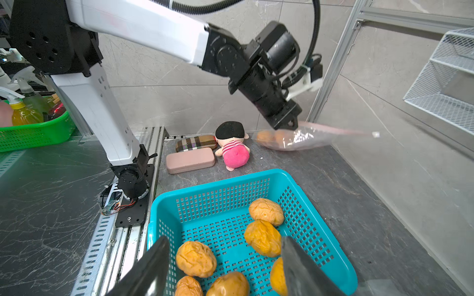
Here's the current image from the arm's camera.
Input: The gripper should point straight at the potato @ (196, 261). How far must it move in each in-plane direction (m)? Format: JSON Count right and up as positive.
Output: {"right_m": -0.065, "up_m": -0.248}
Input: How far ahead of the fingertips, in the direction they point, is the potato @ (196, 261) (m)? Format: JSON
Output: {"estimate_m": 0.139}
